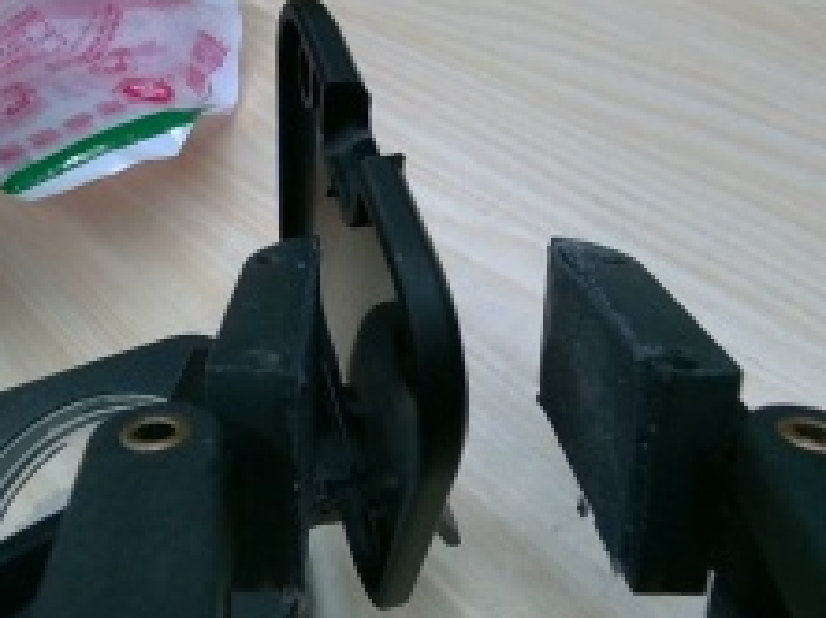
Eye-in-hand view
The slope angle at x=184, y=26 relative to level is 35 deg.
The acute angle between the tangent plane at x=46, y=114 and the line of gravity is 78 deg.
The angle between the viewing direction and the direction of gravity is 33 deg.
